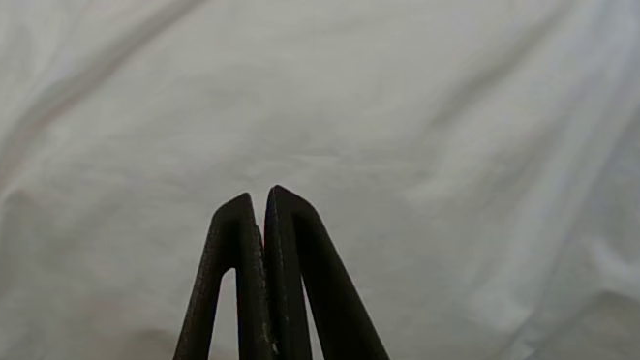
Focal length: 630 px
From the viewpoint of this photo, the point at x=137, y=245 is 29 cm away.
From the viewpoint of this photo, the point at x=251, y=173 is 29 cm away.
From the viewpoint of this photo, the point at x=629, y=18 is 34 cm away.
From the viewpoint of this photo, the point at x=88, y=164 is 28 cm away.
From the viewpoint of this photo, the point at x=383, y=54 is 30 cm away.
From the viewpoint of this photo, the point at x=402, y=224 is 30 cm away.
